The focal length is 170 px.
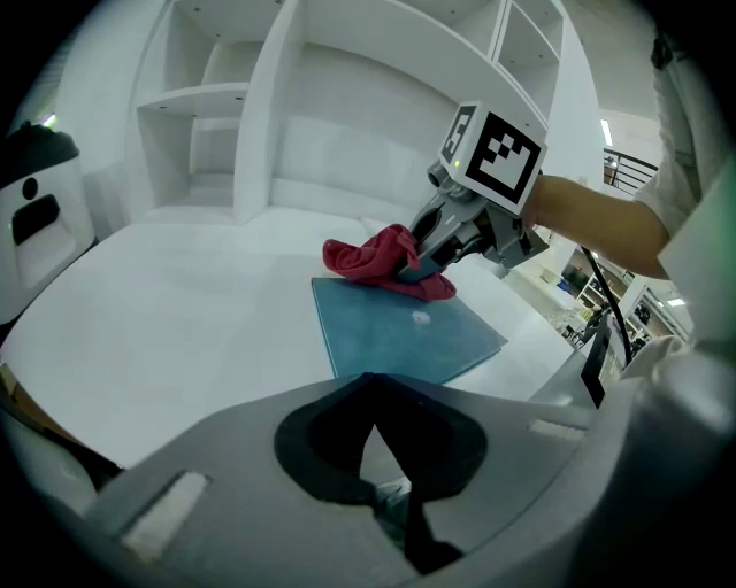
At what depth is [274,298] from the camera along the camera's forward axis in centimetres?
15.4

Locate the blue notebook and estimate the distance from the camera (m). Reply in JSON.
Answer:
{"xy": [403, 334], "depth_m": 0.154}

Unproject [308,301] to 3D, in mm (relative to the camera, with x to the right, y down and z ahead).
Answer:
(-60, 10, 164)

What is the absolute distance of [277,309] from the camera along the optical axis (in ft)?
0.472

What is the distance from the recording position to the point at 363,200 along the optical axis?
1.691ft

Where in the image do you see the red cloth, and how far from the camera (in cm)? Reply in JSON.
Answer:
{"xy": [369, 253], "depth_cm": 18.3}

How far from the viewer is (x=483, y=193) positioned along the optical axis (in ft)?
0.340

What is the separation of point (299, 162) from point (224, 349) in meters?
0.536

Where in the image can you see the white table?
[173,309]

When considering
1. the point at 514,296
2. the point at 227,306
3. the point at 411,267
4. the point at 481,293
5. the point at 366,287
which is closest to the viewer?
the point at 227,306

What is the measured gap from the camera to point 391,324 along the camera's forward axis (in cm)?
16.2

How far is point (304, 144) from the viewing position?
1.278 ft

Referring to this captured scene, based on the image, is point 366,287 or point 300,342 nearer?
point 300,342

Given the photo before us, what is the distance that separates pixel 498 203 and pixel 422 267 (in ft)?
0.304

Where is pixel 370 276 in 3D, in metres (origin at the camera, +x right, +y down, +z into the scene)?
(0.000, -0.016, 0.192)

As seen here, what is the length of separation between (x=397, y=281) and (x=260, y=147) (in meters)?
0.386

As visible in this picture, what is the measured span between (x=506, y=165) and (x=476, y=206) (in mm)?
39

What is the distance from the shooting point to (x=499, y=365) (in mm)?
158

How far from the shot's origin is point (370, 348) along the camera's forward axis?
132 mm

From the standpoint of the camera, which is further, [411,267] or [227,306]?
[411,267]
